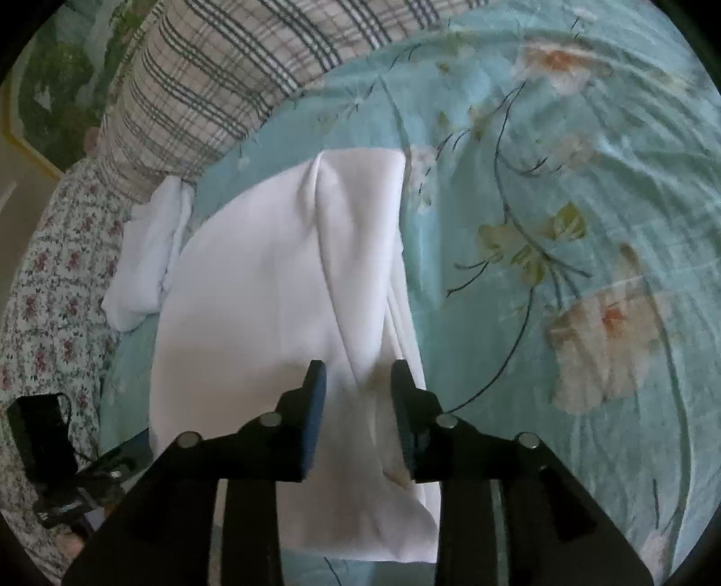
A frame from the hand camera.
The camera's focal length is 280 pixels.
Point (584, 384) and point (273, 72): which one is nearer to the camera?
In the depth comparison of point (584, 384) and point (273, 72), the closer one is point (584, 384).
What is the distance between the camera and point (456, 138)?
The picture puts point (456, 138) at a depth of 19.7 centimetres.
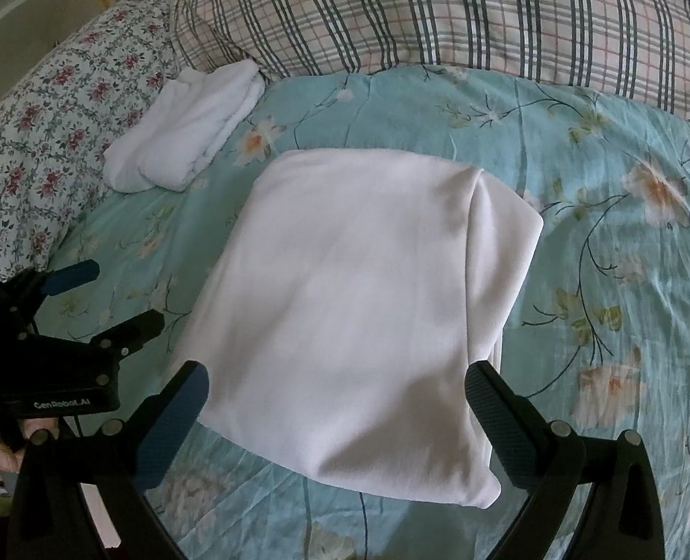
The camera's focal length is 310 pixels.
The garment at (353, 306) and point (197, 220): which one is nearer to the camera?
In the depth comparison of the garment at (353, 306) and point (197, 220), the closer one is the garment at (353, 306).
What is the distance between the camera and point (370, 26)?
The picture puts point (370, 26) at a depth of 35.9 centimetres.
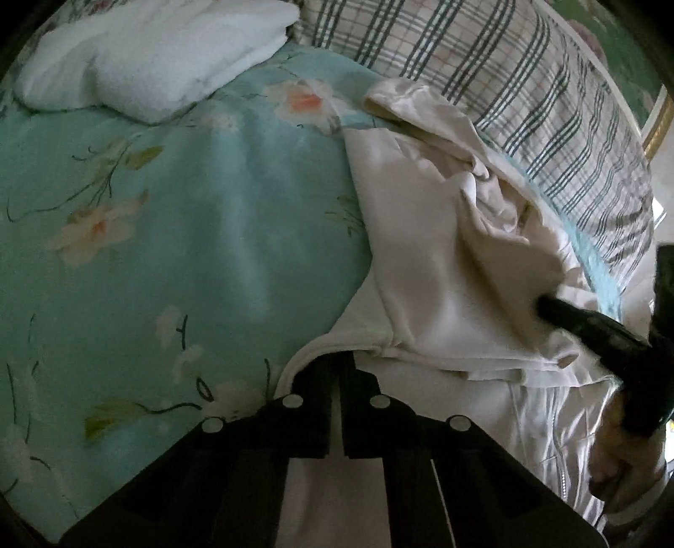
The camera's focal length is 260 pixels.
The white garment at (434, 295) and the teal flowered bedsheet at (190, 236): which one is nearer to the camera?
In the depth comparison of the white garment at (434, 295) and the teal flowered bedsheet at (190, 236), the closer one is the teal flowered bedsheet.
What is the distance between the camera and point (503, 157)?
The picture puts point (503, 157) at a depth of 34.0 centimetres.
